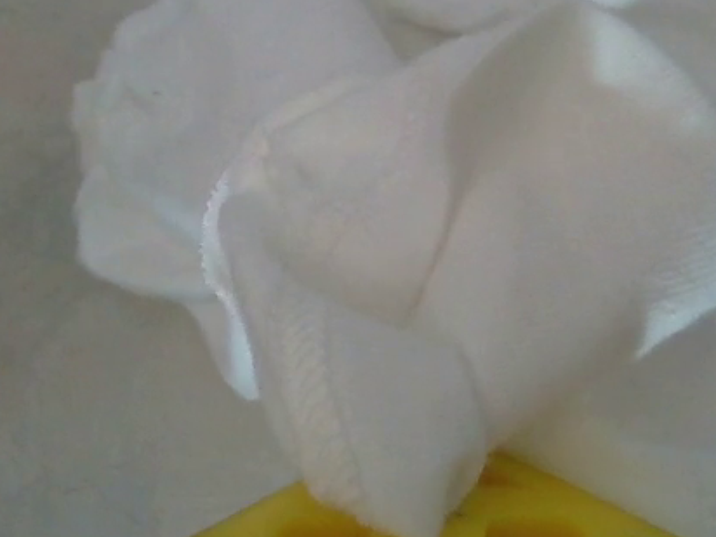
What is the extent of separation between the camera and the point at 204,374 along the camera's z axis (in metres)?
0.364

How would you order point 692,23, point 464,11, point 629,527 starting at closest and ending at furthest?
point 629,527
point 692,23
point 464,11

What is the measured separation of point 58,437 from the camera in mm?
441

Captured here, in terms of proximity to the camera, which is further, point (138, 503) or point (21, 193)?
point (21, 193)

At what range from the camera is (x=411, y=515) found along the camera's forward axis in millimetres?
70

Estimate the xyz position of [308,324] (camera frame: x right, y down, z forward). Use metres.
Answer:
(-0.006, 0.006, 0.081)

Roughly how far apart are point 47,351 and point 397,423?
0.440 metres

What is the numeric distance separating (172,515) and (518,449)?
31.6 centimetres

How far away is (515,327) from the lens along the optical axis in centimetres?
8.5

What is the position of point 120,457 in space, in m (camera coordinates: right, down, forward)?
(-0.131, 0.105, 0.399)

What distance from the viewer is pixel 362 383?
7.7 cm

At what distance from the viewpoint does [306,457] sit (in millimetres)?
75

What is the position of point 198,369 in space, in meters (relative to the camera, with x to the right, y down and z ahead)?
(-0.082, 0.052, 0.367)

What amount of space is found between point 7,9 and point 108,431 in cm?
38.6

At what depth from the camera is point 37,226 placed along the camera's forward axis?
0.496 meters

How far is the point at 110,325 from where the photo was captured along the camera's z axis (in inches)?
16.63

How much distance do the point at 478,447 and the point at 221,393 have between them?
0.951 feet

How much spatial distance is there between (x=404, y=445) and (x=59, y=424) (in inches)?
16.52

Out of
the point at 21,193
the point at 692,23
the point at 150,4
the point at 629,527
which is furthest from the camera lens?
the point at 21,193

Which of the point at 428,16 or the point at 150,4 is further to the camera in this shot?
the point at 150,4

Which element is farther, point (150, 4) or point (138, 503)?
point (150, 4)

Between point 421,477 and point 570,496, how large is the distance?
0.017m

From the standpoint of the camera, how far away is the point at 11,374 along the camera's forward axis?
0.488m
